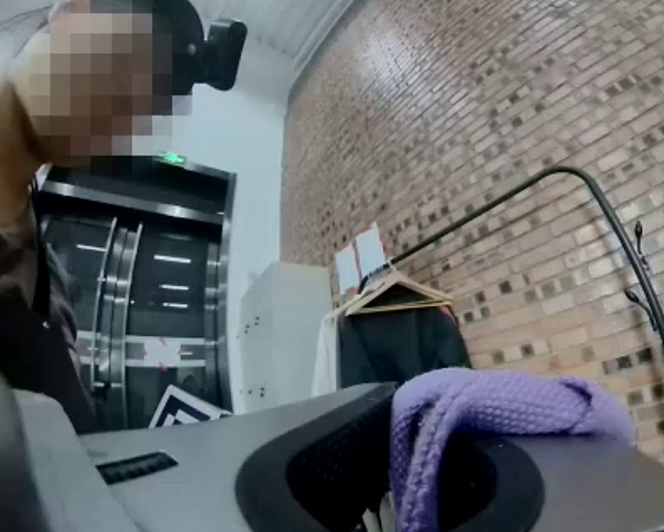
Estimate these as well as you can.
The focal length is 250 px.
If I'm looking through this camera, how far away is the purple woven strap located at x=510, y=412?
0.2 feet
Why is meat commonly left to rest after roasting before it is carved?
Resting allows the meat to retain more of its juices when it is carved.
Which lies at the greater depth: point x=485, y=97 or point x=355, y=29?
Point x=355, y=29
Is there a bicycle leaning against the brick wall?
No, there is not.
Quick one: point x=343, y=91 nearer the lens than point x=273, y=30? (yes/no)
Yes
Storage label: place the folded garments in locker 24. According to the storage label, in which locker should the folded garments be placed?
The folded garments should be placed in locker 24.
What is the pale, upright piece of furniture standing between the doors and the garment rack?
A cabinet.
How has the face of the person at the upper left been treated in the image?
The face has been obscured with pixelation.
